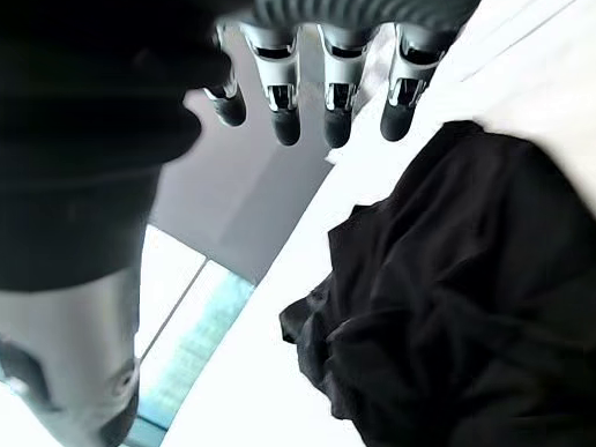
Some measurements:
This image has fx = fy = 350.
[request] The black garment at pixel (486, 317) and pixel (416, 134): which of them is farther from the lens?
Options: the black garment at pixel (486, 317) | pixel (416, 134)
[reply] pixel (416, 134)
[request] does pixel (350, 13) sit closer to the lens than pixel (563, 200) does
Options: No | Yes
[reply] Yes
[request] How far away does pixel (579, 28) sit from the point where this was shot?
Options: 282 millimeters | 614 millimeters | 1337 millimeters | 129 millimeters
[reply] 282 millimeters
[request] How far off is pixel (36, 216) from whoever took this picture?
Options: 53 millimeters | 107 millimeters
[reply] 53 millimeters
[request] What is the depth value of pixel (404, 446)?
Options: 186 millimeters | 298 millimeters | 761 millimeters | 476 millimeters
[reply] 186 millimeters
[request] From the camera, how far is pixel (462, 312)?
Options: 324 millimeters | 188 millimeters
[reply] 188 millimeters
